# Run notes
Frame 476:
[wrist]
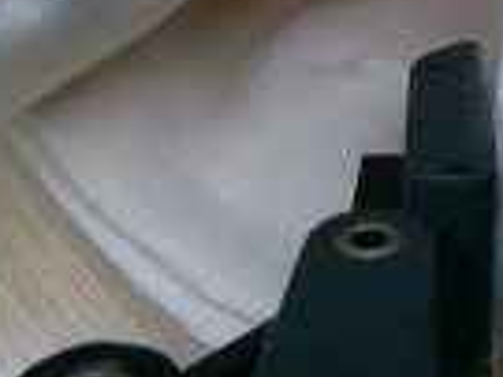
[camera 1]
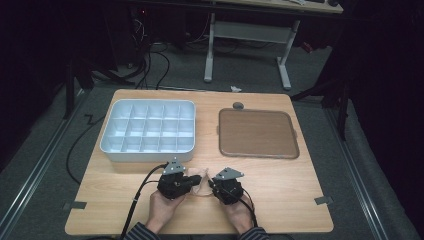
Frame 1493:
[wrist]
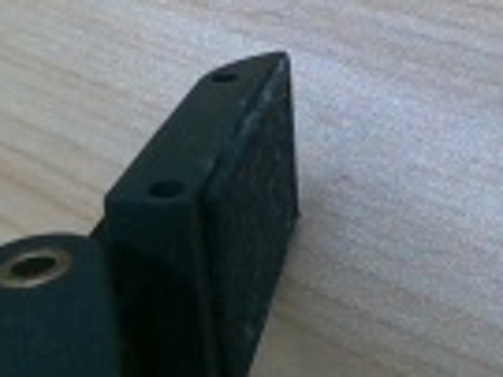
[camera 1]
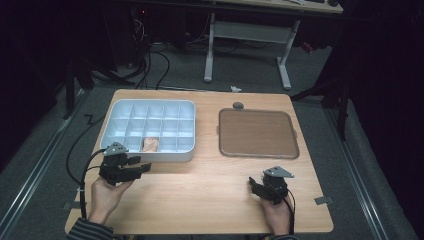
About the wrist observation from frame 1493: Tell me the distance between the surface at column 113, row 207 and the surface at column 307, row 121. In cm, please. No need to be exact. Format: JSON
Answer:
{"answer_cm": 5}
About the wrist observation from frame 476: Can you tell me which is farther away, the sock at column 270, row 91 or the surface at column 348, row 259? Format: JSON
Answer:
{"answer": "sock at column 270, row 91"}
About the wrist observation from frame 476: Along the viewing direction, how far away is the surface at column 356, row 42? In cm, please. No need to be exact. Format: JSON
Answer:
{"answer_cm": 11}
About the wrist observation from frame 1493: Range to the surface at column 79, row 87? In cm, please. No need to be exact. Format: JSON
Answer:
{"answer_cm": 12}
